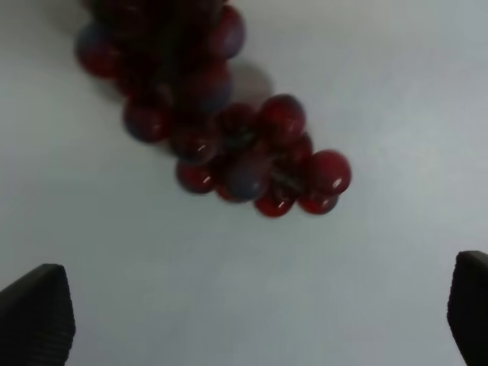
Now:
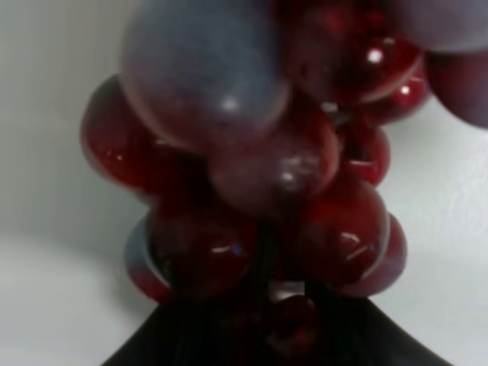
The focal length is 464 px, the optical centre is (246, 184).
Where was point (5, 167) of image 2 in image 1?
[7, 55]
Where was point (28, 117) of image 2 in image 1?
[23, 19]
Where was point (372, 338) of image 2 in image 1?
on the gripper
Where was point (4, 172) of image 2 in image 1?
[6, 59]
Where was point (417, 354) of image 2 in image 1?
on the gripper
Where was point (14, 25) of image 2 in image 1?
out of view
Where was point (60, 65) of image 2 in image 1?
out of view
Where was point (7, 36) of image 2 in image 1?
out of view
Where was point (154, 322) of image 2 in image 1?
on the gripper
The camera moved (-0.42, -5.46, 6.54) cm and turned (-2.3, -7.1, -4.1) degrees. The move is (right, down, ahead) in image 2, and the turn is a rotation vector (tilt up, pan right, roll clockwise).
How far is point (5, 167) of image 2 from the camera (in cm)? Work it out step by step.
In image 1: (7, 55)
Lens distortion: small
With the camera's turn undone = (7, 55) rotated by (2.3, 7.1, 4.1) degrees = (83, 28)
Disparity in y = 28 - 167 = -139 px
Pixels from centre = 28 - 184 = -156 px
Depth = (focal length · move down - pixels from centre · move ahead) / disparity = (464 · (-5.46) - (-156) · 6.54) / (-139) = (-2533.44 - (-1020.24)) / (-139) = -1513.2 / (-139) = 10.9 cm
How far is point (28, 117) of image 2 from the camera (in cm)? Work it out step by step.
In image 1: (23, 19)
Lens distortion: small
With the camera's turn undone = (23, 19) rotated by (2.3, 7.1, 4.1) degrees = (100, -7)
Disparity in y = -7 - 117 = -124 px
Pixels from centre = -7 - 184 = -191 px
Depth = (focal length · move down - pixels from centre · move ahead) / disparity = (464 · (-5.46) - (-191) · 6.54) / (-124) = (-2533.44 - (-1249.14)) / (-124) = -1284.3 / (-124) = 10.4 cm
